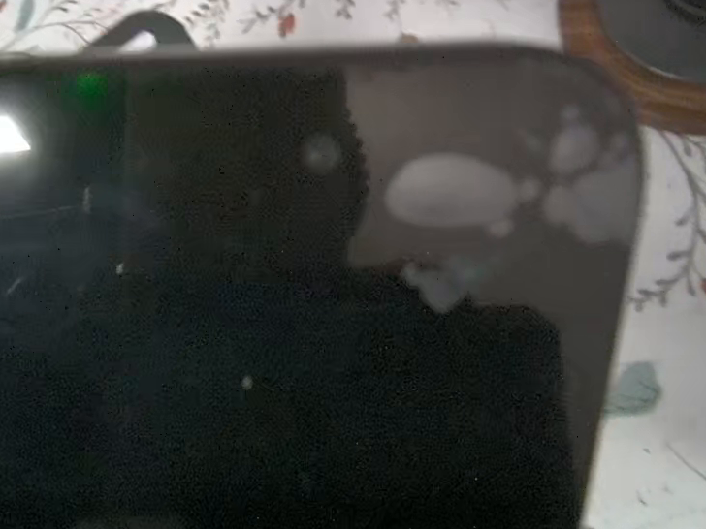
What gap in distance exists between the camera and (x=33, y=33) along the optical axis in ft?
1.094

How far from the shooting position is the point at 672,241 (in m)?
0.209

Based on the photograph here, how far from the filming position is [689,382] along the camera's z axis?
0.199 metres

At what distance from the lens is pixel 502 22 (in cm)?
24.2

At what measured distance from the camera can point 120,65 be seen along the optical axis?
54 mm

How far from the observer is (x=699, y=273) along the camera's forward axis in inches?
8.06

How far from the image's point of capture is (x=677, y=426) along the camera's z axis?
19.8cm

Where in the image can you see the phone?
(230, 339)
